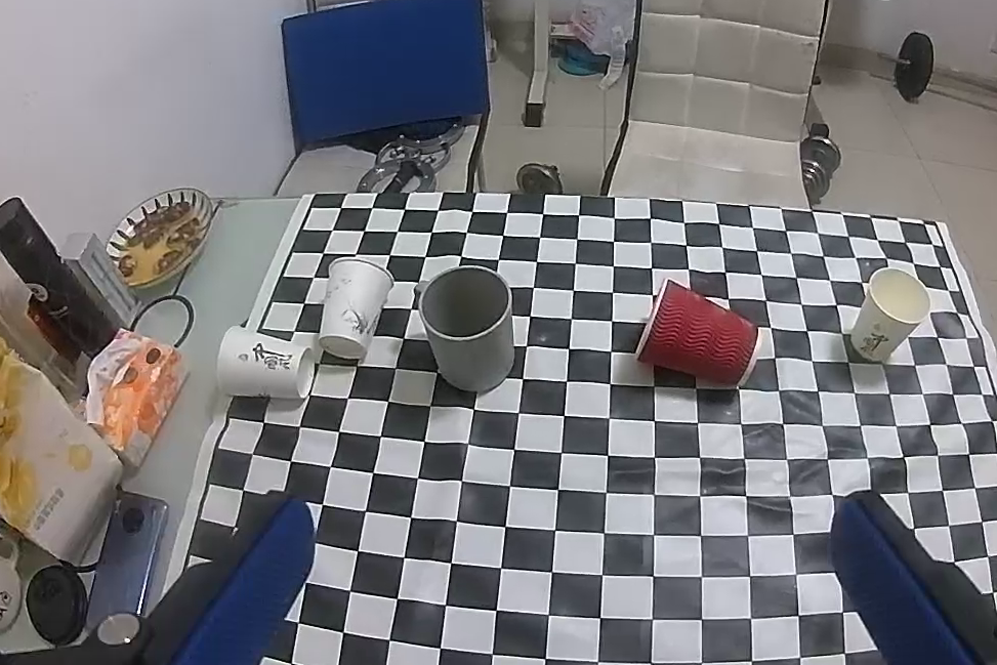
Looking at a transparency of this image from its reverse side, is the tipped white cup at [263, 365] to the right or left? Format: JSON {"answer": "right"}
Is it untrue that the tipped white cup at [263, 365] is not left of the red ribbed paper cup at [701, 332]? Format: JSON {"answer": "yes"}
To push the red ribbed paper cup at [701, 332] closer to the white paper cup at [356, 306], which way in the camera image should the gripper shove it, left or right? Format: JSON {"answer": "left"}
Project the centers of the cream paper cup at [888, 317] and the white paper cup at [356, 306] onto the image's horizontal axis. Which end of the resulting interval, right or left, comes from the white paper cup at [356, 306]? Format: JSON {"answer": "left"}
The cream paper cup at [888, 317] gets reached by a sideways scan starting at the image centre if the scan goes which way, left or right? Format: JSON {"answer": "right"}
